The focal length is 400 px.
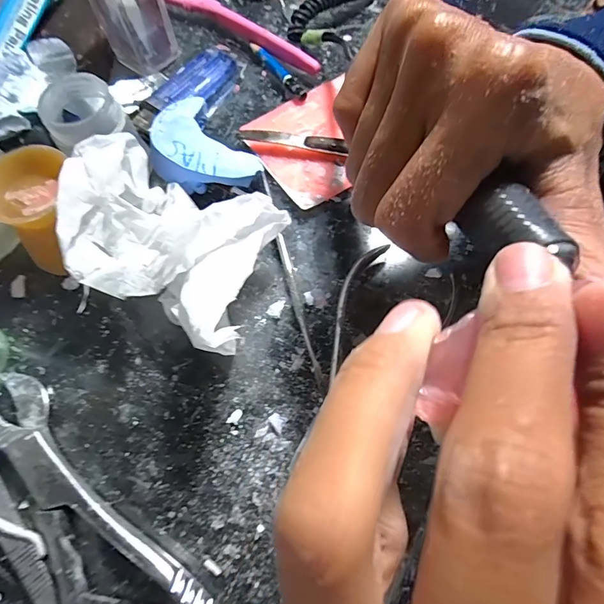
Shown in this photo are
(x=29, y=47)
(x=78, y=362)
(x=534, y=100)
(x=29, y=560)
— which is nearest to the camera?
(x=534, y=100)

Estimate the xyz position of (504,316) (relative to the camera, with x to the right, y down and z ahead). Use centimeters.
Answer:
(3.4, 0.2, 6.8)

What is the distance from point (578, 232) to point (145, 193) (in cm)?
18.7

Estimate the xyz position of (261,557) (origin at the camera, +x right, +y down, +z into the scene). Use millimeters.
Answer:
(-17, 109, 172)

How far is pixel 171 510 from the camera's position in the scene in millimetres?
179

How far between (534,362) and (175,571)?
0.556 feet

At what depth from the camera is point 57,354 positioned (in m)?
0.21

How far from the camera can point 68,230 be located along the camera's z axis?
0.18 meters

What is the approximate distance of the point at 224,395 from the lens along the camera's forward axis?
197mm

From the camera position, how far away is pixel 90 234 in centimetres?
18.7

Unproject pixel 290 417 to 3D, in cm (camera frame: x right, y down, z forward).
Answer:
(-0.5, 5.5, 19.2)

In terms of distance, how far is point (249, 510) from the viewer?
0.581 ft

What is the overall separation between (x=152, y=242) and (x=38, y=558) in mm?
142

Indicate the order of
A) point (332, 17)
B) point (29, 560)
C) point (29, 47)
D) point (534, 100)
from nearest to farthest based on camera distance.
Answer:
point (534, 100)
point (29, 560)
point (29, 47)
point (332, 17)

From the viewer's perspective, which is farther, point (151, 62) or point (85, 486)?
point (151, 62)

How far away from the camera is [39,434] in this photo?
0.18 m

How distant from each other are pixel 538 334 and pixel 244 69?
279 mm

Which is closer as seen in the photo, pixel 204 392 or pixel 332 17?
pixel 204 392

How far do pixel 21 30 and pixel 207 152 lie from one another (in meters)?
0.18

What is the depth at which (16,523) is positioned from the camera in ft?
0.57

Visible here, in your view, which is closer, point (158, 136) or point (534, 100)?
point (534, 100)

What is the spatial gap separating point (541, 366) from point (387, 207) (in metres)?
0.07

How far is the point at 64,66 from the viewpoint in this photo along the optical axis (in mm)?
274
